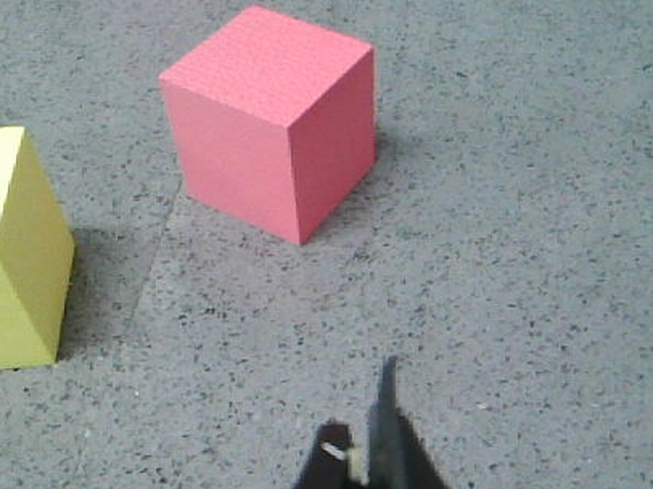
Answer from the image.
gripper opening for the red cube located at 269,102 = 9.7 cm
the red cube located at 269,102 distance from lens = 28.9 cm
